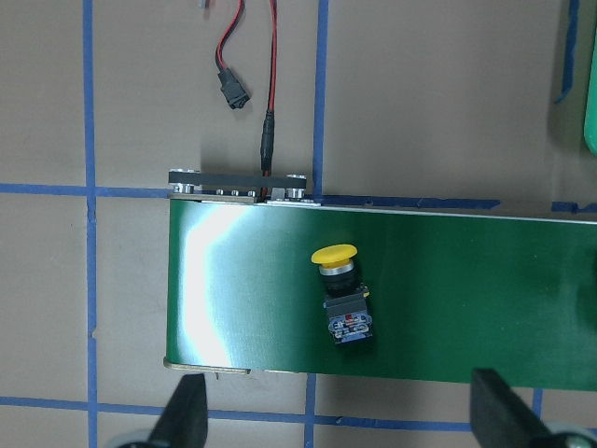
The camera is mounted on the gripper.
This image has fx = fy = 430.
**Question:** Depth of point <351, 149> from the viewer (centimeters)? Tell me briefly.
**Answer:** Seen from the camera, point <351, 149> lies at a depth of 43.9 cm.

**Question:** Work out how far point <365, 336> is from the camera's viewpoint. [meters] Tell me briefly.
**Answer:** The camera sees point <365, 336> at a depth of 0.373 m.

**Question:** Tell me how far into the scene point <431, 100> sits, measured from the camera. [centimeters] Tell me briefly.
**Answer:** Point <431, 100> is at a depth of 43.2 cm.

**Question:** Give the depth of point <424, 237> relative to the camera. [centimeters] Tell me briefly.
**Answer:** From the viewpoint of this photo, point <424, 237> is 37.3 cm away.

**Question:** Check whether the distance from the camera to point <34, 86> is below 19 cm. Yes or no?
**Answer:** No.

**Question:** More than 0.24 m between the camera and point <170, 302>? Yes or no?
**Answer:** Yes.

